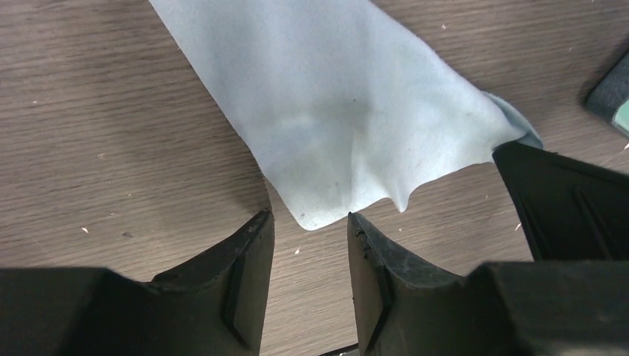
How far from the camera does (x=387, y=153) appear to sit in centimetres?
14.3

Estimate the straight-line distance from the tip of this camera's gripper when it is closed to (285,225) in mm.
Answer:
15

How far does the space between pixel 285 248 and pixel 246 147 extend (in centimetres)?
6.4

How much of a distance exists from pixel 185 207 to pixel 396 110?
96 millimetres

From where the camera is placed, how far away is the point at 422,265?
8.5 centimetres

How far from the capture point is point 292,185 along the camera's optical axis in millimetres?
140

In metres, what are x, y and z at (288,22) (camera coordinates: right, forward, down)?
(-0.008, 0.102, -0.050)

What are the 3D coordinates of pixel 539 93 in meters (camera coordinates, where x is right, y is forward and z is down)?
(0.109, 0.153, -0.042)

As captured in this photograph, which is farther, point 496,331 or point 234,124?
point 234,124

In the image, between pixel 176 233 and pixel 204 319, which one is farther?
pixel 176 233

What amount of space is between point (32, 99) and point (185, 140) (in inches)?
1.76

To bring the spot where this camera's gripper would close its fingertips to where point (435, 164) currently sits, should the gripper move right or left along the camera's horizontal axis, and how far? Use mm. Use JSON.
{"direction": "right", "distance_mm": 62}

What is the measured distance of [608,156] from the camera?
0.203 m

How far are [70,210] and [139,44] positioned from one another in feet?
0.231

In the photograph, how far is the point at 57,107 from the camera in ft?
0.325

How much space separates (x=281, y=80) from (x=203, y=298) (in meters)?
0.080

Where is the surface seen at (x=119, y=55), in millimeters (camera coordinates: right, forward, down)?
(-59, 96, -38)

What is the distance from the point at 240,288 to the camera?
0.081m

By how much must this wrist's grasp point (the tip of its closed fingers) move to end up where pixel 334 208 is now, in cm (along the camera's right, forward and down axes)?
(1.2, 0.6, -0.4)

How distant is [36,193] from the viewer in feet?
0.370

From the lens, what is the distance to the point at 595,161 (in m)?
0.202

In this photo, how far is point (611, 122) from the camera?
15.5cm

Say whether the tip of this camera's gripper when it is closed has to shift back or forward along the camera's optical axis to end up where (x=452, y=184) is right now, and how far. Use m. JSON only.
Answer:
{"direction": "forward", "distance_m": 0.025}

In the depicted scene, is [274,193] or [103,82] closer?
[103,82]

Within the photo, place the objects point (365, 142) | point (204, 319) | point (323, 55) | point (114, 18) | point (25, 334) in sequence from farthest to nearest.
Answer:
point (365, 142) → point (323, 55) → point (114, 18) → point (204, 319) → point (25, 334)

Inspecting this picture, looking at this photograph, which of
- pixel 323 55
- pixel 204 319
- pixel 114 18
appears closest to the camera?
pixel 204 319

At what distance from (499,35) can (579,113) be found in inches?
3.26
